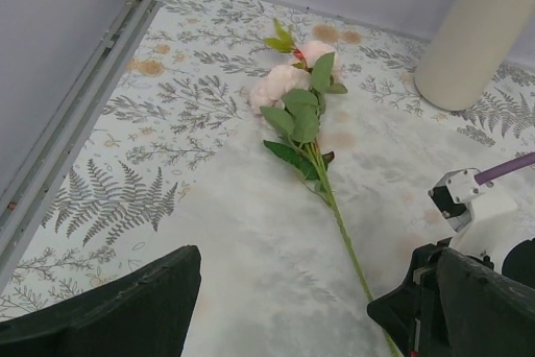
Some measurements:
As seen in the frame, on which horizontal side of the fingertips is the green stem @ 312,147?
Answer:
left
Could you check whether the vase @ 488,17 is right or left of the gripper in this image?
Answer:
right
Is 0.26 m of forward travel enough to carry the fingertips beyond the point where they line up with the vase @ 488,17?
Answer:
No
in the photo, does the green stem @ 312,147 have to go down or up to get to the vase @ 488,17?
Answer:
up
